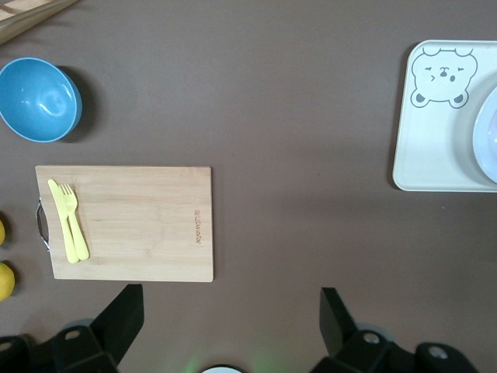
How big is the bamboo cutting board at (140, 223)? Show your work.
Actual size ≈ 32.9 cm
Opposite edges: (47, 223), (213, 224)
Size in pixels = √((213 − 47)² + (224 − 223)²) = 166 px
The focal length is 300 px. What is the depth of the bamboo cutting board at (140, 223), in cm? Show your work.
Depth = focal length × actual size / size in pixels = 300 × 32.9 / 166 = 59.5 cm
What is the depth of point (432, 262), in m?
0.62
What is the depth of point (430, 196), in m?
0.59
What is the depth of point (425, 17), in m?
0.51
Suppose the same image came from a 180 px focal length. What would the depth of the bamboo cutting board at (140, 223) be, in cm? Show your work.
Depth = focal length × actual size / size in pixels = 180 × 32.9 / 166 = 35.7 cm
